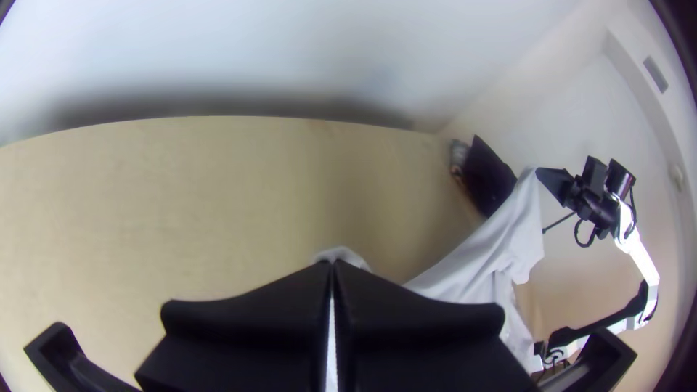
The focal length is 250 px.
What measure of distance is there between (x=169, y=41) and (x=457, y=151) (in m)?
0.707

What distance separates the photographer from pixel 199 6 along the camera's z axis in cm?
26.9

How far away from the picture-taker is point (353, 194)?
0.352 metres

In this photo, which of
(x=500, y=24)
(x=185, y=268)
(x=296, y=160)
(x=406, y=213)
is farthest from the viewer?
(x=500, y=24)

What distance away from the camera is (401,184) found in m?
0.425

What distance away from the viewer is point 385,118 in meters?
0.827

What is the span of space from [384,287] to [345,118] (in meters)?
0.729

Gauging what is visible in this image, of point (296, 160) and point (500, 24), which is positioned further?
point (500, 24)

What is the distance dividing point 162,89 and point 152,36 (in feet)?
0.414

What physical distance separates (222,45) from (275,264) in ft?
1.295

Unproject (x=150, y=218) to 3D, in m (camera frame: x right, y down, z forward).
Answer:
(-0.174, 0.017, 0.196)

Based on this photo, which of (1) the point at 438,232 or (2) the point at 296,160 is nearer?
(2) the point at 296,160

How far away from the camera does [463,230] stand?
0.472 m

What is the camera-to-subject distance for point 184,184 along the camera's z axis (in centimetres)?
23.1

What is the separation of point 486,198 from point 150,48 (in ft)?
2.567

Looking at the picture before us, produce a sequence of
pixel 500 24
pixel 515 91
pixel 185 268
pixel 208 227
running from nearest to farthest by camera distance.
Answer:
pixel 185 268
pixel 208 227
pixel 500 24
pixel 515 91

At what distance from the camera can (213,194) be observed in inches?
9.62

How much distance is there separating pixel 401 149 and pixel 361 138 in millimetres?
102

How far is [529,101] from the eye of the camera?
757 millimetres

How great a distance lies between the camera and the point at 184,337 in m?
0.037

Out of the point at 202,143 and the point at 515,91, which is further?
the point at 515,91

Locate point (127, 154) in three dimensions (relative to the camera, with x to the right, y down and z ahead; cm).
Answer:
(-22.4, -5.0, 20.5)

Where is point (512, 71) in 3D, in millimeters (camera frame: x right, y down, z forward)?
(782, -556, 756)
